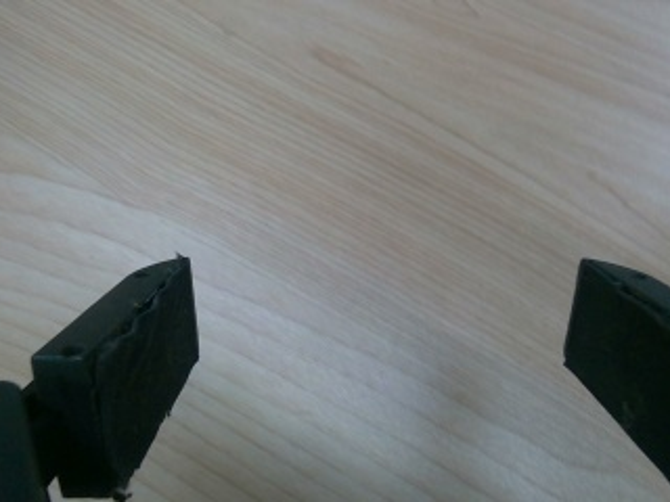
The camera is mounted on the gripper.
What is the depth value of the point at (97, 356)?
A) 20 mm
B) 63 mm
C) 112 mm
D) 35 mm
B
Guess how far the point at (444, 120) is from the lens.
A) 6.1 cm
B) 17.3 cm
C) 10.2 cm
B
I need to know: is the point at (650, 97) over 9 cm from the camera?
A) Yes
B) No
A
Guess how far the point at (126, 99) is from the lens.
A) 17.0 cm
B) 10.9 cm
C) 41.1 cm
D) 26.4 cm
A
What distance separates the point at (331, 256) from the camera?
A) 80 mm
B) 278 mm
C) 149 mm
C
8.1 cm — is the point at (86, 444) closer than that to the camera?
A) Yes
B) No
A
